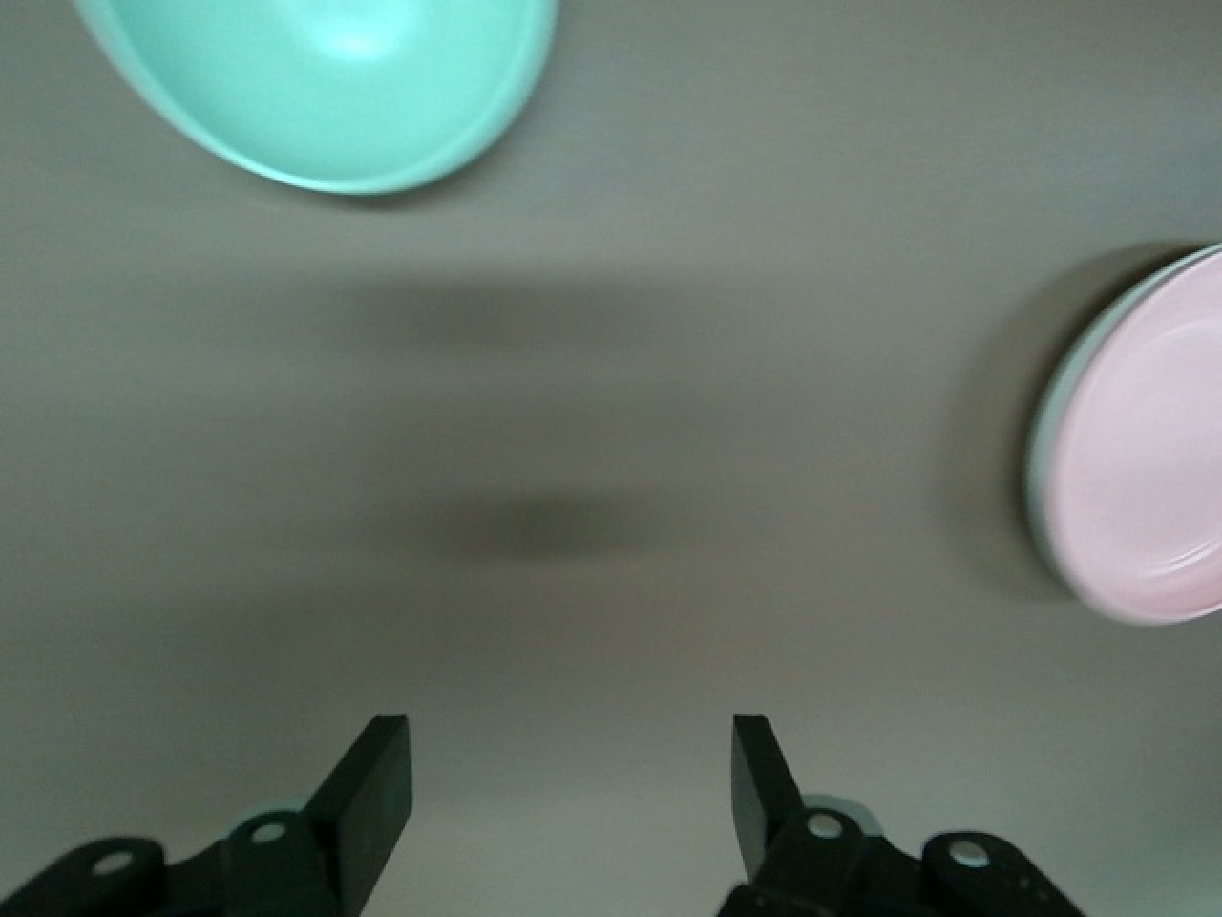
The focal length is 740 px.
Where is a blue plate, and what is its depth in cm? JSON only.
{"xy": [340, 96], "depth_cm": 27.3}
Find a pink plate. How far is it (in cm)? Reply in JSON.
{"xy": [1127, 444], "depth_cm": 39.1}
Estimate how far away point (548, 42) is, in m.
0.28
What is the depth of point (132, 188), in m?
0.28
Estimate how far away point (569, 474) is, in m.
0.35
